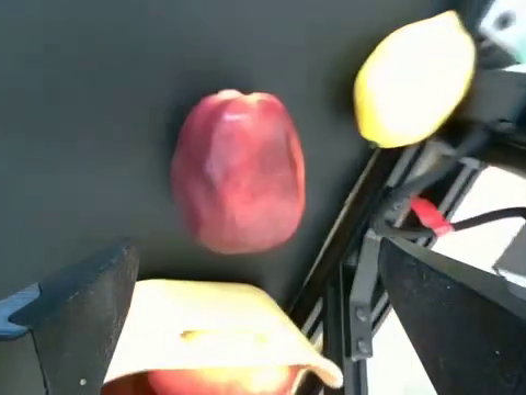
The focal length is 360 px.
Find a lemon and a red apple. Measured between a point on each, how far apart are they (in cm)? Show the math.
Lemon: pixel (416, 77), depth: about 17.6 cm
Red apple: pixel (239, 169), depth: about 15.4 cm
Difference in the image plane: about 10.1 cm
Depth difference = 17.6 - 15.4 = 2.2 cm
Distance = sqrt(difference in the image plane^2 + depth difference^2) = sqrt(10.1^2 + 2.2^2) = 10.3 cm
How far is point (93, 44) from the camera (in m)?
0.16
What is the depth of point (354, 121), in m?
0.22
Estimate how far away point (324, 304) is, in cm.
24.0
